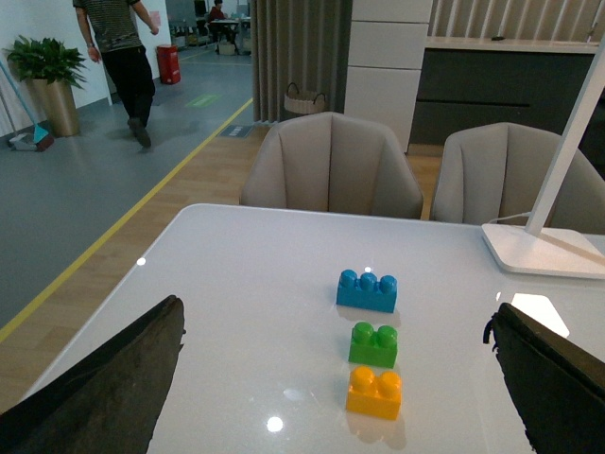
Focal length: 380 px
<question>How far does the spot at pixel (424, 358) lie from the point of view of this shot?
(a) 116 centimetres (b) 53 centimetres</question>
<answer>(b)</answer>
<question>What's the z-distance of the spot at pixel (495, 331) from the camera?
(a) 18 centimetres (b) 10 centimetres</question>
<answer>(b)</answer>
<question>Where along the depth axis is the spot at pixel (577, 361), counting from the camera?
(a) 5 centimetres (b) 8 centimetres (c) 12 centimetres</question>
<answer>(b)</answer>
